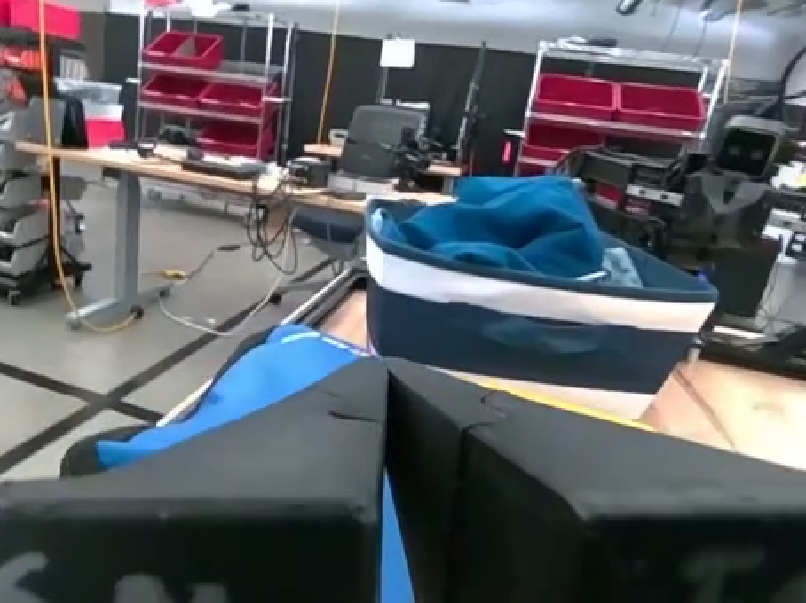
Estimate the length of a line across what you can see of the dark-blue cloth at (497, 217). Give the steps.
Real span ≈ 15.8 cm
Edge pixels: (421, 207), (599, 232)
Span in the image = sqrt((599 - 421)^2 + (232 - 207)^2) = 180 px
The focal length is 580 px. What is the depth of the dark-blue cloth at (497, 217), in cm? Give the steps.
Depth = focal length * real span / span in the image = 580 * 15.8 / 180 = 50.9 cm
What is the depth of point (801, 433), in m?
0.534
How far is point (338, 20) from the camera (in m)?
4.801
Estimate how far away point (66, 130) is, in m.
2.364
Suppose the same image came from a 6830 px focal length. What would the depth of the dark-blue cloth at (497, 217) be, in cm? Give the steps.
Depth = focal length * real span / span in the image = 6830 * 15.8 / 180 = 599.5 cm
